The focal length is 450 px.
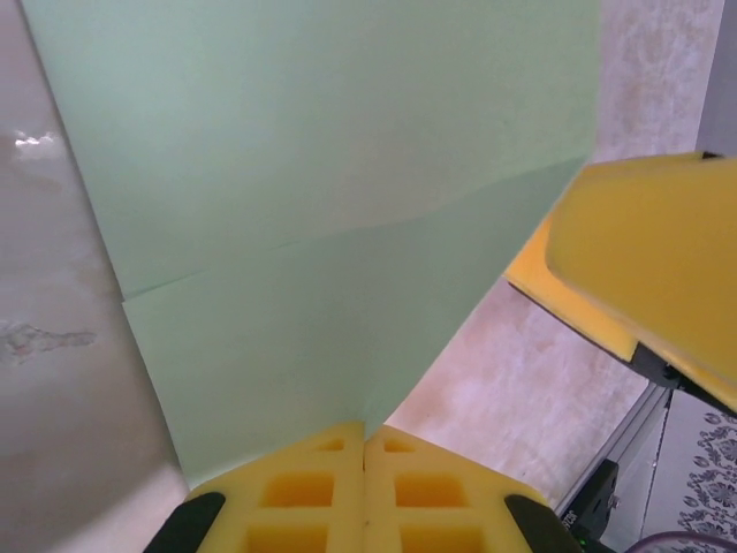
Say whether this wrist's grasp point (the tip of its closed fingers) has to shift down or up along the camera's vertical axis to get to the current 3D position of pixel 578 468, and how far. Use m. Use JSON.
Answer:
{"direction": "down", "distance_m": 0.097}

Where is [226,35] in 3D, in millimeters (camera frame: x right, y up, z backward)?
(-25, 45, -82)

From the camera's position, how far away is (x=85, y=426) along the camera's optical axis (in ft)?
0.26

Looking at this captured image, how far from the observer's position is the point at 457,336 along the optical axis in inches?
6.36

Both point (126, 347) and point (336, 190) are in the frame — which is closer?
point (126, 347)

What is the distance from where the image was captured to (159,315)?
85 millimetres

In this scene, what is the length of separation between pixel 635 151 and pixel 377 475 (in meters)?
0.26

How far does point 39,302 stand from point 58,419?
0.02 m

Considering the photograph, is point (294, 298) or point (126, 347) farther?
point (294, 298)

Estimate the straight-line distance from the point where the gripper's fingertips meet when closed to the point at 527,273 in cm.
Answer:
5.4

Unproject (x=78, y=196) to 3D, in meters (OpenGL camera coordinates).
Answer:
(-0.045, 0.013, -0.072)

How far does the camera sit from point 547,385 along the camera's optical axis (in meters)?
0.24

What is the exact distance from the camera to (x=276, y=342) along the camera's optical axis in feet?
0.33

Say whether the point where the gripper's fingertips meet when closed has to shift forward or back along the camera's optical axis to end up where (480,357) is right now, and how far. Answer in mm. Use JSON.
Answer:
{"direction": "forward", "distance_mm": 83}

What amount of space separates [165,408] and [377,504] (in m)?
0.05

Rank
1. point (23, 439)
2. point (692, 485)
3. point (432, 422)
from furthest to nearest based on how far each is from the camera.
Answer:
point (692, 485) → point (432, 422) → point (23, 439)

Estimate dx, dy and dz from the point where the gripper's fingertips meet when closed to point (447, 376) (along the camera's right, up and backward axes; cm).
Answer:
(3.0, 0.0, -6.8)

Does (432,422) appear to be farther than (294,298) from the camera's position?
Yes

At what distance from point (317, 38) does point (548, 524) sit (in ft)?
0.32

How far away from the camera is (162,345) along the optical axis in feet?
0.28

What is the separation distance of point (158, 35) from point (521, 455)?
23.4cm

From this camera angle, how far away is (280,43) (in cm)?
9.0

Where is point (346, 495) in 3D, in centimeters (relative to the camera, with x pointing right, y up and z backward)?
(-0.2, -3.0, -6.4)

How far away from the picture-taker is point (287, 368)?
10.4cm

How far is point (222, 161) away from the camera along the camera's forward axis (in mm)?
88

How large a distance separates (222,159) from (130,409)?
5.1cm

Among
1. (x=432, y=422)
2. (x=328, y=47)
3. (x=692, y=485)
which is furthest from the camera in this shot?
(x=692, y=485)
